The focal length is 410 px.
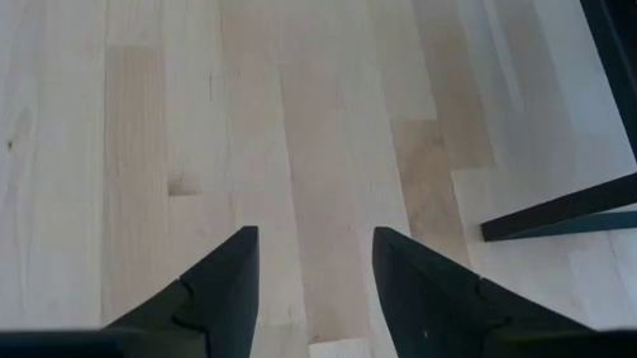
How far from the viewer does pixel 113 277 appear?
0.898 feet

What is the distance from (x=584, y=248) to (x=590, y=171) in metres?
0.076

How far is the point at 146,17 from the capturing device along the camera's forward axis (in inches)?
13.13

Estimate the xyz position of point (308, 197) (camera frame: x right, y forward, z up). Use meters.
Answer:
(-0.009, 0.326, -0.015)

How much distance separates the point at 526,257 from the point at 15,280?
0.390 meters

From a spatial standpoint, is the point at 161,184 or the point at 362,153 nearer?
the point at 161,184

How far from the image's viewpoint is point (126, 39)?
0.324m

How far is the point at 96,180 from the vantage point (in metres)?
0.288

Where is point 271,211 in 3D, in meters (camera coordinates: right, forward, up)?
(-0.037, 0.316, -0.025)

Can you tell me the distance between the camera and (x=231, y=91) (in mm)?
335

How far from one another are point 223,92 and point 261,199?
9.4 cm

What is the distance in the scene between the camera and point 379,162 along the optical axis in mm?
351

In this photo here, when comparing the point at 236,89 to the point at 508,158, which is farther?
the point at 508,158

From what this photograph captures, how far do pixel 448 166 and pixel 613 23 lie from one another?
0.517 ft

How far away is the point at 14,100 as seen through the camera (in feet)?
0.945

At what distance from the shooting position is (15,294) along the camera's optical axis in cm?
25.5

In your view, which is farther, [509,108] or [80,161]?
[509,108]

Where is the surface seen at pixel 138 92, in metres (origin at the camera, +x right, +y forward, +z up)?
(-0.143, 0.314, 0.068)

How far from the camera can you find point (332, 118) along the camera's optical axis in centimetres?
35.2

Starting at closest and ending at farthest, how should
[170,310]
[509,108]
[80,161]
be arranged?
[170,310] → [80,161] → [509,108]

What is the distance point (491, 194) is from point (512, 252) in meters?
0.051

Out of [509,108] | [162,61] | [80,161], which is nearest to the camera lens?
[80,161]

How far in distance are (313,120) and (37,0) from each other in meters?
0.246
